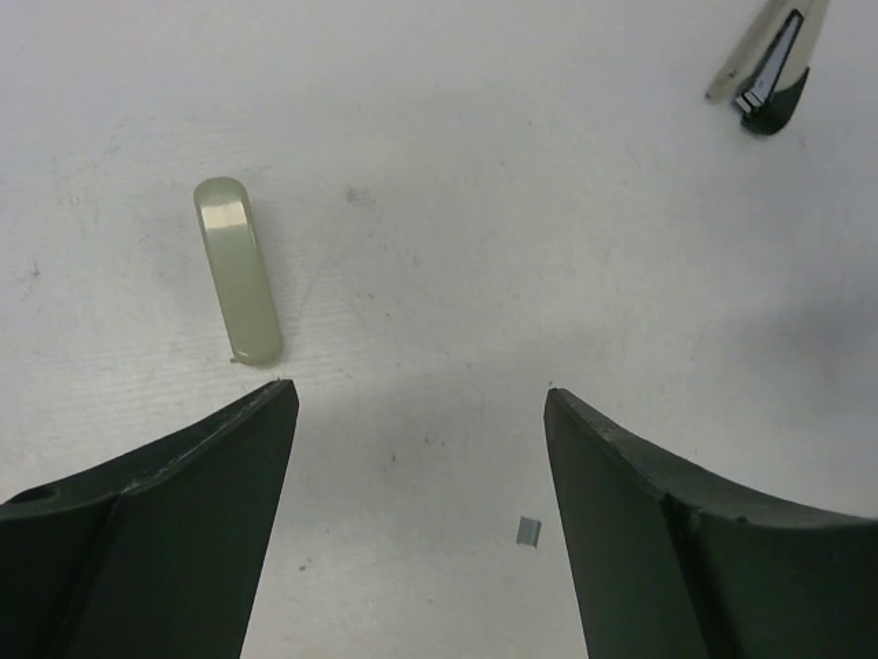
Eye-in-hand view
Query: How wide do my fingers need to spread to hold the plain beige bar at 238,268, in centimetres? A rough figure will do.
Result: It's about 3 cm across.
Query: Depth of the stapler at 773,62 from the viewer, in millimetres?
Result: I'd estimate 421 mm.
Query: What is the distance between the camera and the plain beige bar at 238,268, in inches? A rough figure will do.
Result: Roughly 12 in from the viewpoint.
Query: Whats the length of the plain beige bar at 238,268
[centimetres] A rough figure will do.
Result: 10 cm or so.
